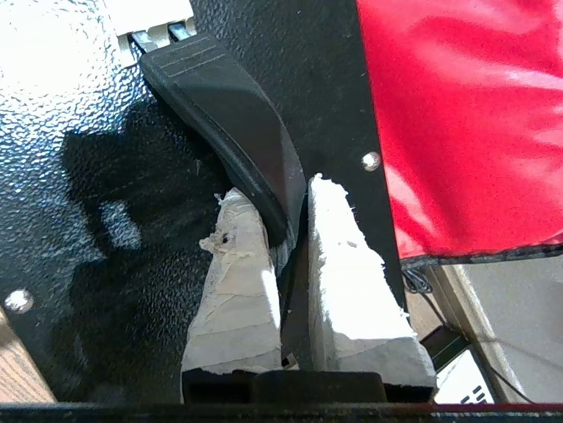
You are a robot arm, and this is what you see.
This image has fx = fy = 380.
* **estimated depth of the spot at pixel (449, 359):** 55.6 cm
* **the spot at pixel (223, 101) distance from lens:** 10.6 cm
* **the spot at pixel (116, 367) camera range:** 13.2 cm
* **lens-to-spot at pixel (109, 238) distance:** 12.2 cm
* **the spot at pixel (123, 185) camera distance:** 12.1 cm
